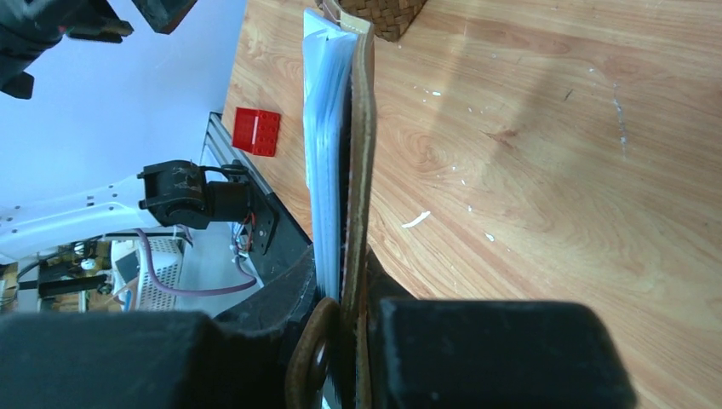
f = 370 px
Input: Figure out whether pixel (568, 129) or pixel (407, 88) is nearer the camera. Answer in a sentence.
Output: That's pixel (568, 129).
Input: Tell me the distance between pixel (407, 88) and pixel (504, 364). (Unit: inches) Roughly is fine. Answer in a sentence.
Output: It comes to 13 in.
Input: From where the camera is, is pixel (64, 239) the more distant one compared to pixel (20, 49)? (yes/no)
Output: Yes.
